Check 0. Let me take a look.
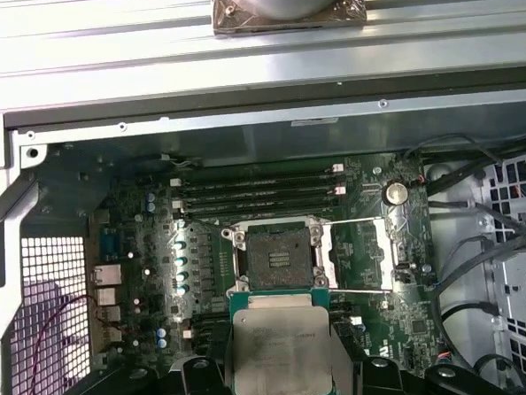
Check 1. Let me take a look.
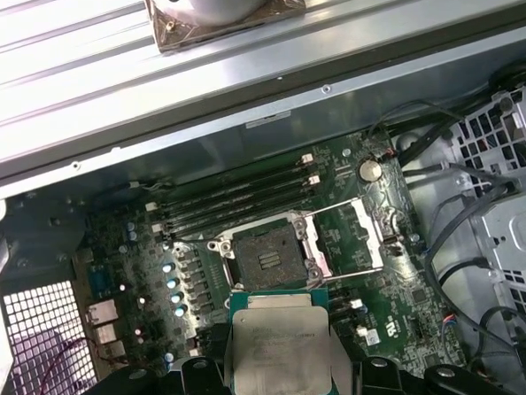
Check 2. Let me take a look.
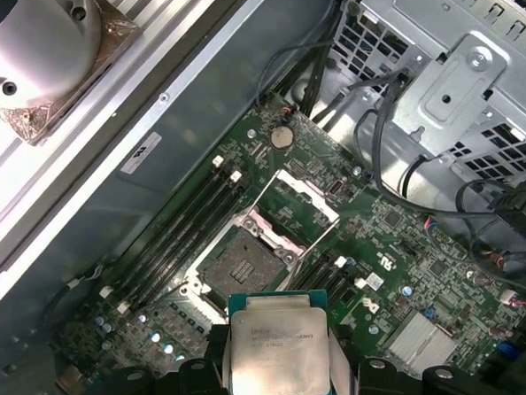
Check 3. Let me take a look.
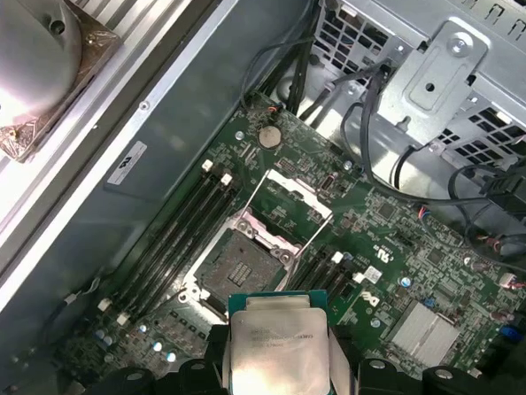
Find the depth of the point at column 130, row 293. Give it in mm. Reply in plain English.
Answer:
By my estimate, the point at column 130, row 293 is 305 millimeters from the camera.
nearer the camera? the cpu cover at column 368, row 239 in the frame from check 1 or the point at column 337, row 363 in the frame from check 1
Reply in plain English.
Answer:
Of the point at column 337, row 363 in the frame from check 1 and the cpu cover at column 368, row 239 in the frame from check 1, the one nearer the lens is the point at column 337, row 363 in the frame from check 1.
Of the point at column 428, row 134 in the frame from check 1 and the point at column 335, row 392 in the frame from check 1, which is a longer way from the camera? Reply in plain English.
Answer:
Comparing how far the point at column 428, row 134 in the frame from check 1 and the point at column 335, row 392 in the frame from check 1 are from the camera, the farther is the point at column 428, row 134 in the frame from check 1.
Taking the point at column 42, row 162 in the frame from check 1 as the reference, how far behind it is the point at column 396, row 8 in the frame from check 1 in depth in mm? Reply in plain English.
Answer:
The extra depth of the point at column 396, row 8 in the frame from check 1 over the point at column 42, row 162 in the frame from check 1 is 174 millimeters.
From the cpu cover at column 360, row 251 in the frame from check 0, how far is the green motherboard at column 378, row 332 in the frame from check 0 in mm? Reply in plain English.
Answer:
The distance separating the cpu cover at column 360, row 251 in the frame from check 0 and the green motherboard at column 378, row 332 in the frame from check 0 is roughly 75 millimeters.
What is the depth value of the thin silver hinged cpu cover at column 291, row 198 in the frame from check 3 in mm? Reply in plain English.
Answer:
The distance from the camera to the thin silver hinged cpu cover at column 291, row 198 in the frame from check 3 is 315 millimeters.
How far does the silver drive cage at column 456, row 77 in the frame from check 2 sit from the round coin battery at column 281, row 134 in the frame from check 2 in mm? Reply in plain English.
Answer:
Taking depth into account, the round coin battery at column 281, row 134 in the frame from check 2 and the silver drive cage at column 456, row 77 in the frame from check 2 are 140 millimeters apart.
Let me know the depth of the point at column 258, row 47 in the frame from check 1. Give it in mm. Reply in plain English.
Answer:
Relative to the camera, the point at column 258, row 47 in the frame from check 1 sits at a depth of 364 millimeters.
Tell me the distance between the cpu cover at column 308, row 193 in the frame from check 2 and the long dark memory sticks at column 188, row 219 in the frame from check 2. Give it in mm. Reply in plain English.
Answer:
The distance separating the cpu cover at column 308, row 193 in the frame from check 2 and the long dark memory sticks at column 188, row 219 in the frame from check 2 is roughly 110 millimeters.
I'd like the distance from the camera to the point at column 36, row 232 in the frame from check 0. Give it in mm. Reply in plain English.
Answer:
The depth of the point at column 36, row 232 in the frame from check 0 is 234 millimeters.
